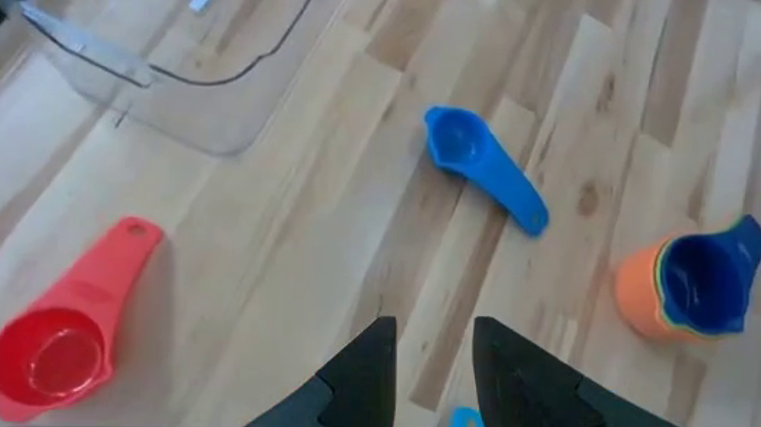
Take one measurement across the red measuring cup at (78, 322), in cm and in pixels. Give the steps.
Physical span: about 5.5 cm
Edge pixels: (49, 291), (111, 357)
Apparent span = sqrt((111 - 49)^2 + (357 - 291)^2) = 91 px
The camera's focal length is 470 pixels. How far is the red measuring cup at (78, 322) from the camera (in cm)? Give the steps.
Depth = focal length * physical span / apparent span = 470 * 5.5 / 91 = 28.4 cm
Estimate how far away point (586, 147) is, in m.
0.432
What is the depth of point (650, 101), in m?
0.466
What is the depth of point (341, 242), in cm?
35.4
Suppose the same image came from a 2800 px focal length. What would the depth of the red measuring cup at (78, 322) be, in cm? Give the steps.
Depth = focal length * physical span / apparent span = 2800 * 5.5 / 91 = 169.2 cm
